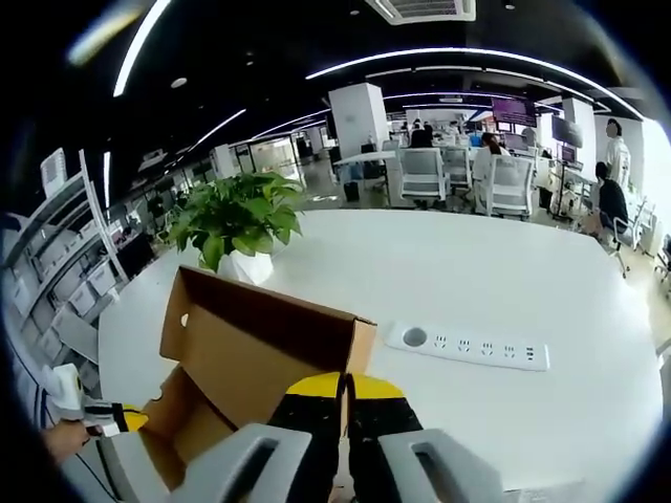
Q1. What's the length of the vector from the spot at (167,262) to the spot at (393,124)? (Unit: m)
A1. Around 6.191 meters, point to point.

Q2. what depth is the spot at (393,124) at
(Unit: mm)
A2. Looks like 5049 millimeters.

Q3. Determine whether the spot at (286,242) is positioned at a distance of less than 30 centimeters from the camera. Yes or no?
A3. No.

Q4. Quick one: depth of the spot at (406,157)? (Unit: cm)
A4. It's about 195.6 centimeters away.

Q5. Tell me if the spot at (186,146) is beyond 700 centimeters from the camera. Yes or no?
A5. No.

